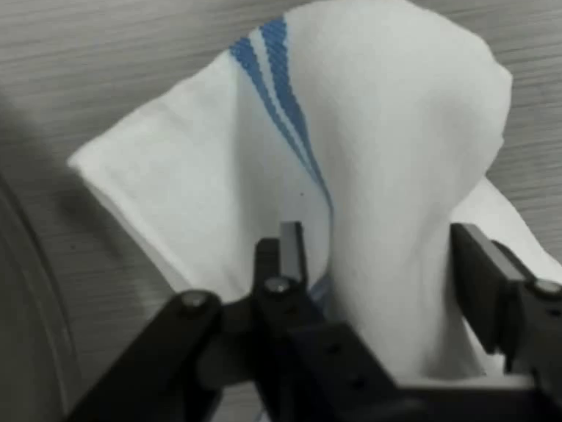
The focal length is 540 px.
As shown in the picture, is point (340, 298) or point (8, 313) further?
point (8, 313)

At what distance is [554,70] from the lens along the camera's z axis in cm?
19.6

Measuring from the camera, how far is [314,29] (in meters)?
0.148

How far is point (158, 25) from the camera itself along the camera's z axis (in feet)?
0.643

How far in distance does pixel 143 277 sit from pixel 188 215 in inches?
1.86

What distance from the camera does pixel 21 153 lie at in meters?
0.207

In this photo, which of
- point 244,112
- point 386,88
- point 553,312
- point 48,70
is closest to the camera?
point 553,312

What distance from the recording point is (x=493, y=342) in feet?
0.461

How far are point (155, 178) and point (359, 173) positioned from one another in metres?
0.075

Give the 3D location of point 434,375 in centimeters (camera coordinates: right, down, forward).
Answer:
(4.2, 4.5, 14.8)

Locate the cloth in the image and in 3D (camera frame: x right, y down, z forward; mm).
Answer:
(393,93), at (29, -31, 141)

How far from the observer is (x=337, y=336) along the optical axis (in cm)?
10.1

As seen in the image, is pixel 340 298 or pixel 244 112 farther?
pixel 244 112

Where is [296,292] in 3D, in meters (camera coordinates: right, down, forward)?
(0.004, 0.019, 0.126)

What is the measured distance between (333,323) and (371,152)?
51 millimetres

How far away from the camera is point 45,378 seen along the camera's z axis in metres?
0.222

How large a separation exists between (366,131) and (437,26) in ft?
0.124

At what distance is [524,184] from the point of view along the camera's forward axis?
0.671 ft
